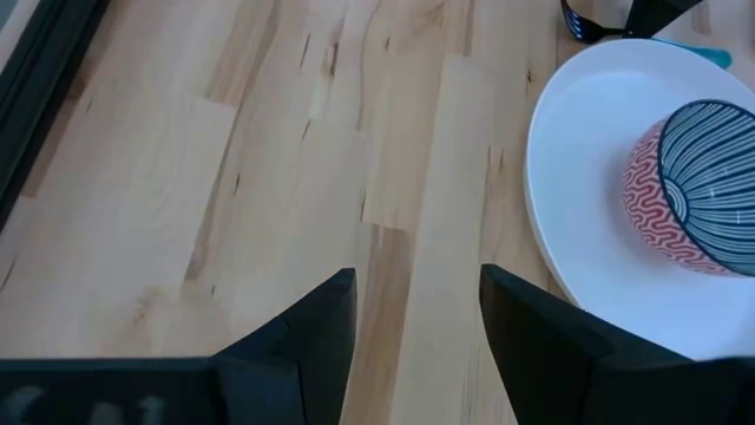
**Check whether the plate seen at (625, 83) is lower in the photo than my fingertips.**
no

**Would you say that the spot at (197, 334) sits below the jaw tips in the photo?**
yes

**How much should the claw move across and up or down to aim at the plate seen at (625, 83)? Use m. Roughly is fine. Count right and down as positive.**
(+0.20, -0.05)

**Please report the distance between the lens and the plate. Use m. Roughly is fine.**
0.32

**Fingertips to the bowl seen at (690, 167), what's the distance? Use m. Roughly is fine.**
0.30

